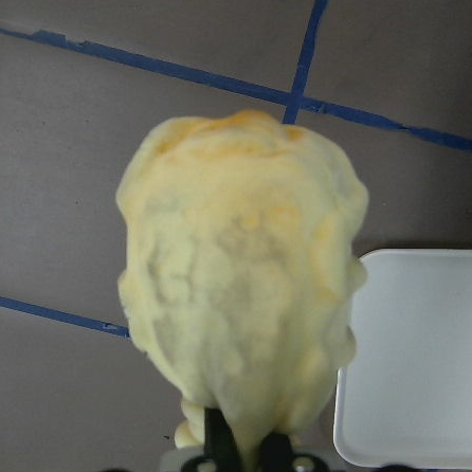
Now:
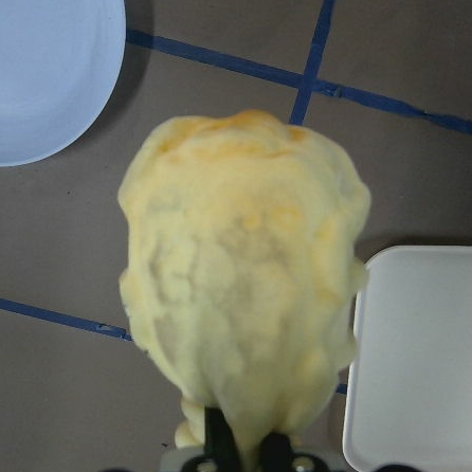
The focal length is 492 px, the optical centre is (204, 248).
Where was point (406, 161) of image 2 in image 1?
[388, 171]
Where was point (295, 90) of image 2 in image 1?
[283, 107]
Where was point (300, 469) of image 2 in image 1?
on the gripper
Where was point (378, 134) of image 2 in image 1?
[360, 147]
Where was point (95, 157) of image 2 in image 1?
[101, 169]
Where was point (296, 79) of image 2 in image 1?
[284, 97]
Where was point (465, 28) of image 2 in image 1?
[439, 48]
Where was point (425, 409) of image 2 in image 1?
[412, 403]
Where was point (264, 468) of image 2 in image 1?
on the gripper
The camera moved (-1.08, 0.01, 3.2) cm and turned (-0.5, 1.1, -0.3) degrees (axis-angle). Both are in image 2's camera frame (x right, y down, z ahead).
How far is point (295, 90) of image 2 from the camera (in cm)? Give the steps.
In image 1: (283, 107)
Lens distortion: small
Without the rotation = (283, 107) rotated by (0.5, -1.1, 0.3) degrees = (274, 103)
Disparity in x = 274 - 295 = -21 px
Pixels from centre = 274 - 204 = 70 px
Depth = (focal length * move right - pixels from centre * move ahead) / disparity = (492 * (-1.08) - 70 * 3.2) / (-21) = (-531.36 - 224) / (-21) = -755.36 / (-21) = 36.0 cm
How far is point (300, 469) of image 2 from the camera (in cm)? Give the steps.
In image 1: it moves with the camera, so can't triangulate
Depth: about 11.2 cm
